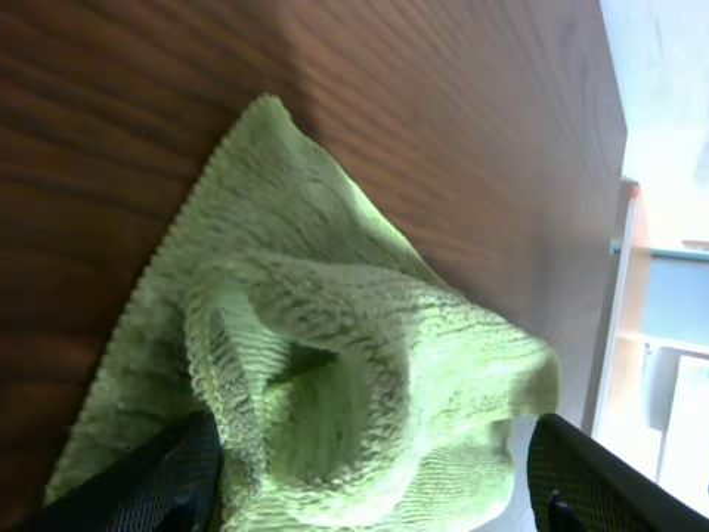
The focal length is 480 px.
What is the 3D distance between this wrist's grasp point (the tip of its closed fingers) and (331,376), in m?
0.021

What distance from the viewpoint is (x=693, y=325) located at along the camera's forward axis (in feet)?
8.904

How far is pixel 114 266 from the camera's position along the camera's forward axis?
9.4cm

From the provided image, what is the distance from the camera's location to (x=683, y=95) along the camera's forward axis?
66.5cm

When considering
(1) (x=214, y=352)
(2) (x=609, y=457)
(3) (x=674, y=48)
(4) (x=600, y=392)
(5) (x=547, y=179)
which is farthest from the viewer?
(4) (x=600, y=392)

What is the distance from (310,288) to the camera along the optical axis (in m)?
0.104

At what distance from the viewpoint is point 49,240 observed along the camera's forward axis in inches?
3.31

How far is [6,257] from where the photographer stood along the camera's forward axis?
0.260 ft

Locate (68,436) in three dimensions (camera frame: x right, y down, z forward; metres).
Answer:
(-0.054, 0.032, 0.092)

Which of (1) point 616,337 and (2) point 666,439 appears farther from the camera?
(2) point 666,439

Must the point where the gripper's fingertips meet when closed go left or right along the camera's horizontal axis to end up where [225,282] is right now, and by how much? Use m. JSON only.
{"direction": "left", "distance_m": 0.028}

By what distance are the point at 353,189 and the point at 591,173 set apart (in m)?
0.502

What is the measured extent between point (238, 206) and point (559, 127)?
0.348 meters

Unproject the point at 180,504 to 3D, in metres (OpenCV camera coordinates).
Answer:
(-0.029, 0.040, 0.081)

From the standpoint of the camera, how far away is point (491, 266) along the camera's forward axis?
291 mm

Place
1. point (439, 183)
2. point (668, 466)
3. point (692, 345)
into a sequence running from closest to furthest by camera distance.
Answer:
point (439, 183) < point (692, 345) < point (668, 466)

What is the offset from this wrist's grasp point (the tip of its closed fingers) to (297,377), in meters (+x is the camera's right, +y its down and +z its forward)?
(-0.016, -0.007, 0.021)

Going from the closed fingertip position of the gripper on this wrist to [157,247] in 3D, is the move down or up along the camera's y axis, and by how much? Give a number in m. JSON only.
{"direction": "up", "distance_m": 0.038}

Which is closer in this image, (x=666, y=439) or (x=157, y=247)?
(x=157, y=247)

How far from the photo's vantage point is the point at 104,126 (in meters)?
0.089

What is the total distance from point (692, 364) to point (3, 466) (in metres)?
3.517

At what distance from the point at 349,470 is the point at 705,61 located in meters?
0.700

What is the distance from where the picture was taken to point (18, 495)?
8.6cm

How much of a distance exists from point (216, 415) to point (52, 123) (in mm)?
62

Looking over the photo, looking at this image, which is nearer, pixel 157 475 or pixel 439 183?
pixel 157 475

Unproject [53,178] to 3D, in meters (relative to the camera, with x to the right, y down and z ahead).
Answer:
(-0.051, -0.015, 0.083)

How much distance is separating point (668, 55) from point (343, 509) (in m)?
0.686
